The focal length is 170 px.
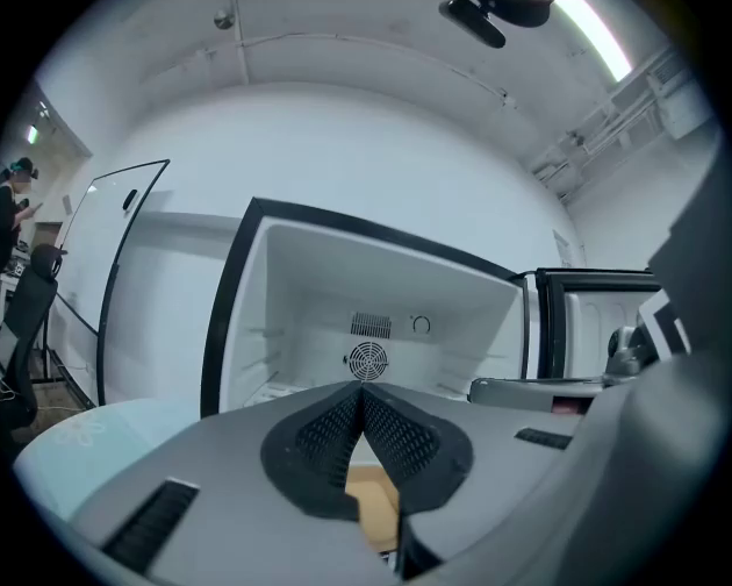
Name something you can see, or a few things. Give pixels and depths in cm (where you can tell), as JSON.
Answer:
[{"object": "fan grille", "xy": [367, 361], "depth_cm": 35.0}, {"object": "container", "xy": [372, 499]}]

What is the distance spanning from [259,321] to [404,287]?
21.1cm

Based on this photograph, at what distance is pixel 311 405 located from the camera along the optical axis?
0.073 metres

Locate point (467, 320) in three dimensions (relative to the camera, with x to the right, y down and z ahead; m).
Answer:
(0.206, 0.056, 0.325)

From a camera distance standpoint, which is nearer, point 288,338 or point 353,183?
point 288,338

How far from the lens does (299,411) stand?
0.218 feet

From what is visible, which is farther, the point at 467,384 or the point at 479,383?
the point at 467,384

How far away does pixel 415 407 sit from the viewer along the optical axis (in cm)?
7.2

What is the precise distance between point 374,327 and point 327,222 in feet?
0.841

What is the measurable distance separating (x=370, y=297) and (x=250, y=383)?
0.256m

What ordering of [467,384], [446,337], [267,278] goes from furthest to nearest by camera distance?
[446,337]
[467,384]
[267,278]

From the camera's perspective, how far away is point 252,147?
69.1 centimetres

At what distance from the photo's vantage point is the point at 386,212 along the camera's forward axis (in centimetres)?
72.2

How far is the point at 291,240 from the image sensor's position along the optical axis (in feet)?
0.564

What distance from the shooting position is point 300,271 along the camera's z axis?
250 millimetres

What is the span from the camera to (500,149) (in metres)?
1.177

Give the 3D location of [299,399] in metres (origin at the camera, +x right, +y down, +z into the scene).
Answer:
(-0.034, 0.055, 0.079)

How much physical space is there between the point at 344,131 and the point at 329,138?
12.2 cm
